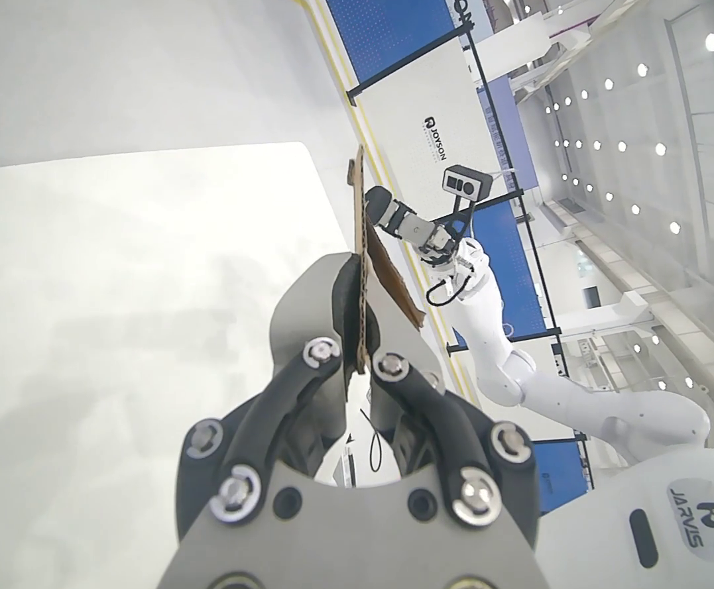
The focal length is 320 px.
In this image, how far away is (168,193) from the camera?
40.4 cm

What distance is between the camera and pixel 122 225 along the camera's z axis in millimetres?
345

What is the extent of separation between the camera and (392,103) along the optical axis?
286.2 cm

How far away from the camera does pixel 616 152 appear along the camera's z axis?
5259 mm

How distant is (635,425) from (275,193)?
0.761 m

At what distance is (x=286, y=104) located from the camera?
1.913 meters

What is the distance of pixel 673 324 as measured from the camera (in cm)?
441.6

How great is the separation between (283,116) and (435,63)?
64.20 inches

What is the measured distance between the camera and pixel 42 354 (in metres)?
0.259

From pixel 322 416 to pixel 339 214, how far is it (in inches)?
85.34

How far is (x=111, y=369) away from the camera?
30.7 centimetres

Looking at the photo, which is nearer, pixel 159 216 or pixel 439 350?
pixel 159 216

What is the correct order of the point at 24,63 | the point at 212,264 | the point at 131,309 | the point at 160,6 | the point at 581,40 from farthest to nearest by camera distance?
1. the point at 581,40
2. the point at 160,6
3. the point at 24,63
4. the point at 212,264
5. the point at 131,309

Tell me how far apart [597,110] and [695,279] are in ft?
11.179

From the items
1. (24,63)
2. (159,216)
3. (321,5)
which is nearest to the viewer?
(159,216)

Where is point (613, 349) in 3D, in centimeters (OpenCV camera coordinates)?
(436.3, 94.1, 525.1)

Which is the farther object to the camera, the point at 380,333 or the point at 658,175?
the point at 658,175

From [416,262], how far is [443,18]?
217.8cm

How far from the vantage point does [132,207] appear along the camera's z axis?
0.359 m

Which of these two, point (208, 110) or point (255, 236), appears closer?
point (255, 236)

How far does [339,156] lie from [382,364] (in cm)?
257.9

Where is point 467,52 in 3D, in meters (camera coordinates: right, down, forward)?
(0.923, -2.011, 2.476)

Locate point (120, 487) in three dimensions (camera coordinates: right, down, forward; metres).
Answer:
(-0.222, 0.182, 0.290)
